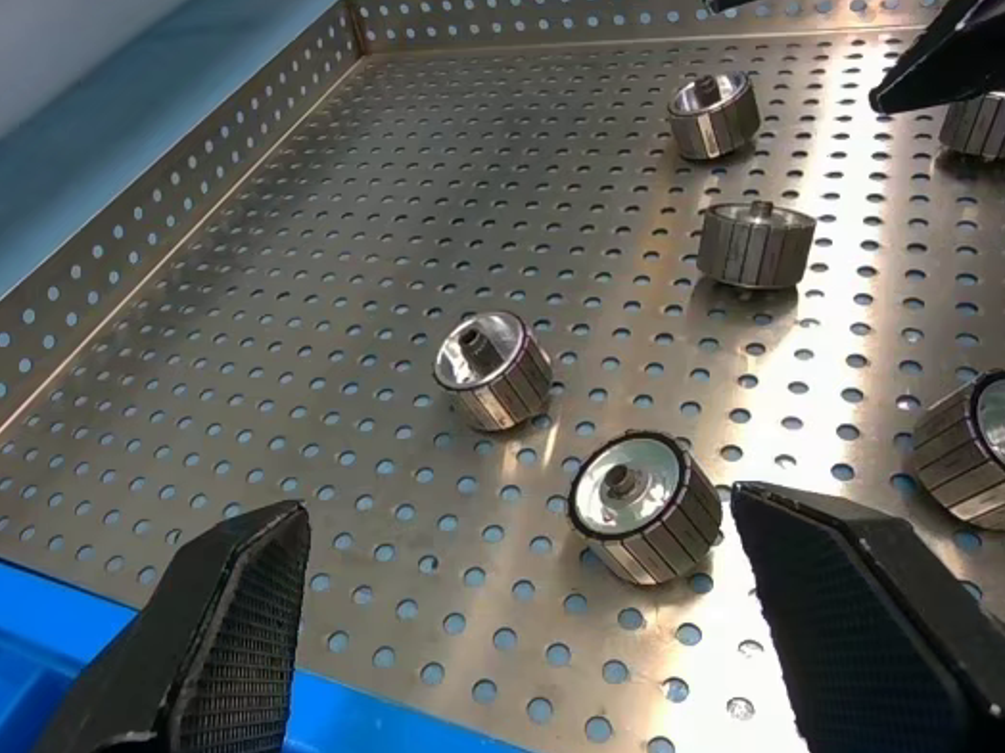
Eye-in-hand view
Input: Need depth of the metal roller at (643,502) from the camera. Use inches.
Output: 8.1 inches
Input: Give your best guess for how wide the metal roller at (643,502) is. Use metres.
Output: 0.035 metres
